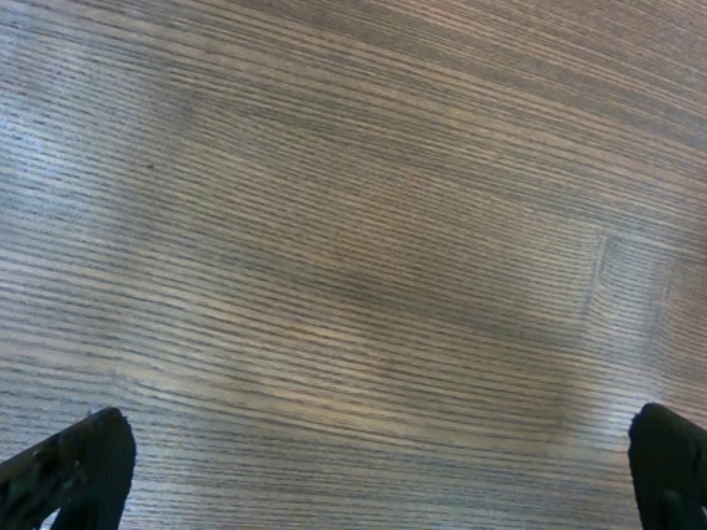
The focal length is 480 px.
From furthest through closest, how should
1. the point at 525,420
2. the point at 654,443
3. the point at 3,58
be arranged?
1. the point at 525,420
2. the point at 3,58
3. the point at 654,443

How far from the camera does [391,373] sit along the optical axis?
6.94 inches

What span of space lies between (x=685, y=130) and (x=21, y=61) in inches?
10.06

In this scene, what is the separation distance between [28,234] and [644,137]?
23.5 centimetres

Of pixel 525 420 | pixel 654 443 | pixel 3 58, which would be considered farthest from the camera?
pixel 525 420

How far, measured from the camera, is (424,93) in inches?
7.08

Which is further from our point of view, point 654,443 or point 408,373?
point 408,373

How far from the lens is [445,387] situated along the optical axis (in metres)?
0.180

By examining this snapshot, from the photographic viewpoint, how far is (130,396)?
0.526ft

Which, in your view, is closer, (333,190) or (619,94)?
(333,190)

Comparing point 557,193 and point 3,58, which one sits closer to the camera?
point 3,58

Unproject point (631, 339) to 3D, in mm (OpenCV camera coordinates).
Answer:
(118, 32, 195)

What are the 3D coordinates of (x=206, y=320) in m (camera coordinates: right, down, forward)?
(-0.049, 0.019, 0.165)

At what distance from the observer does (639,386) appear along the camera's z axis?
19.6 cm

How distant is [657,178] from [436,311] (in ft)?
0.381

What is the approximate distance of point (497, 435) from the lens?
18.4 cm

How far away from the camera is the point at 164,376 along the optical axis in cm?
16.2

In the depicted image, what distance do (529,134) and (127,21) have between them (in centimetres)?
15.0

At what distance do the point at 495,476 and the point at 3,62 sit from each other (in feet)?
0.728

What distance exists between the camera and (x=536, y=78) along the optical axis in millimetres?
189

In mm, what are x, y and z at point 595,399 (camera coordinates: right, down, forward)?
(101, 56, 192)

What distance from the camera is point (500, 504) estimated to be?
0.184m

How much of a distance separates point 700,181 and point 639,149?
0.035 metres
